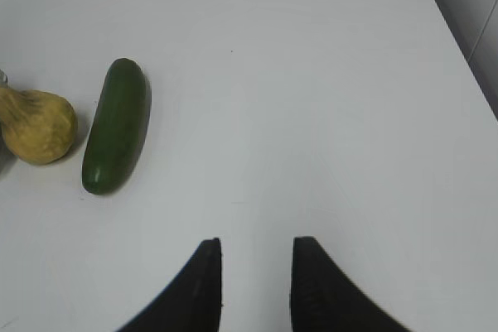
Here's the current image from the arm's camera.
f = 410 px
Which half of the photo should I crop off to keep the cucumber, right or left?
Right.
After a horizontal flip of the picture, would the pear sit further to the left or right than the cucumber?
Right.
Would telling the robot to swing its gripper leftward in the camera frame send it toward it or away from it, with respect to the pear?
Toward it.
